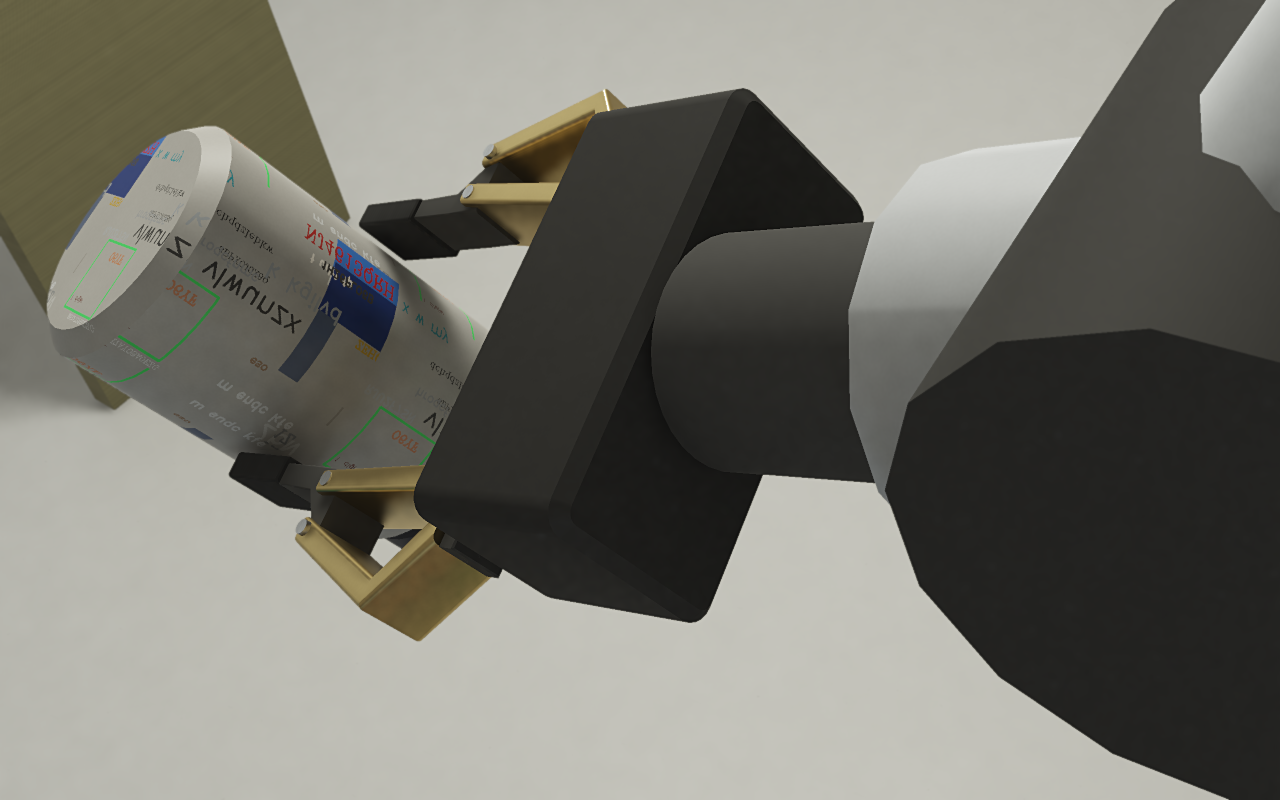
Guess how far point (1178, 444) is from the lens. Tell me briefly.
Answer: About 22.2 cm from the camera.
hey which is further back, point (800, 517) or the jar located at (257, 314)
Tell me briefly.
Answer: point (800, 517)
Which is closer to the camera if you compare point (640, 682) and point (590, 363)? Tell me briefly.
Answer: I'd say point (590, 363).
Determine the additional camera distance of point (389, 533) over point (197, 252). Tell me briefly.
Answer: 7.9 cm more distance.
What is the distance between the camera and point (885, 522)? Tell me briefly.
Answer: 204.6 cm from the camera.
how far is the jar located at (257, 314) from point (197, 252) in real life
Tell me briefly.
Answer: ~2.6 cm
